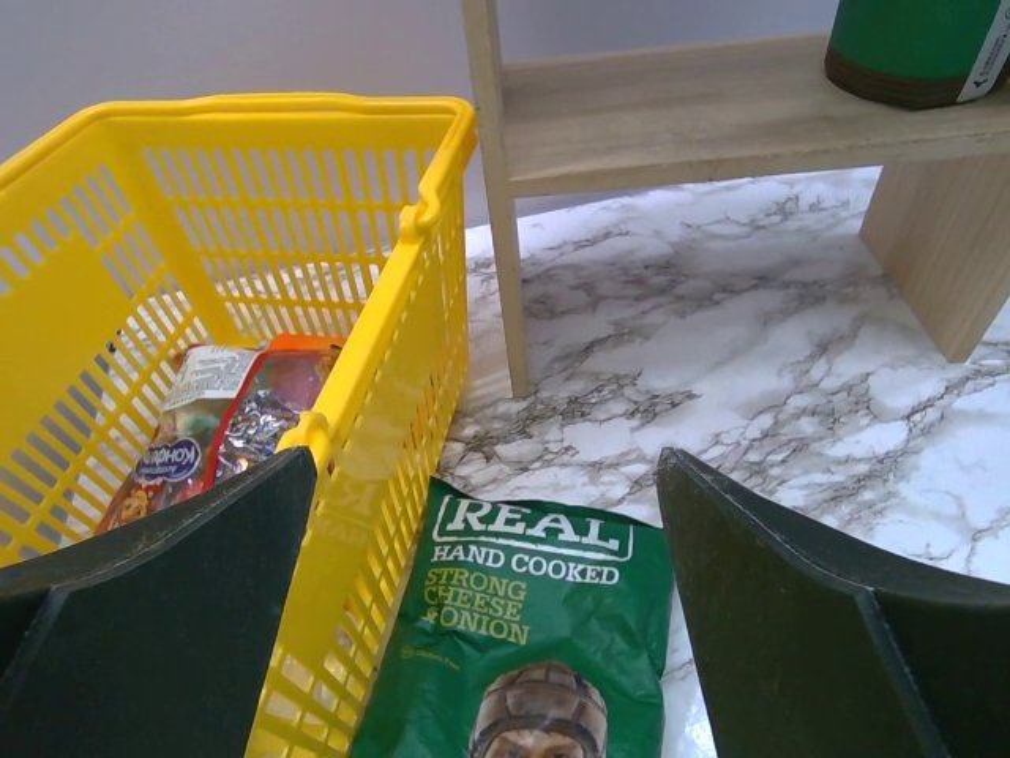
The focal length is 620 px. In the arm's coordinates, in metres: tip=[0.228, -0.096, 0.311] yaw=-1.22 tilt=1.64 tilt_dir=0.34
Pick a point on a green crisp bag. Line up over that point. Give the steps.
Green crisp bag: pixel (527, 651)
Where the gripper would land: (538, 740)
Error right in the picture ≈ -0.005 m
Error up in the picture ≈ 0.052 m
Picture right, in the arm's axes = (cos(yaw), sin(yaw)) = (cos(-1.22), sin(-1.22)) = (0.344, -0.939)
Picture up, in the arm's axes = (-sin(yaw), cos(yaw)) = (0.939, 0.344)
Move = error right × picture right + error up × picture up = -0.005 × (0.344, -0.939) + 0.052 × (0.939, 0.344) = (0.047, 0.023) m
Goal = tip + move = (0.228, -0.096) + (0.047, 0.023) = (0.275, -0.073) m
Length of the move = √(0.047² + 0.023²) = 0.052 m
Lined up already (within 0.02 m)? 0.052 ≥ 0.02, so no
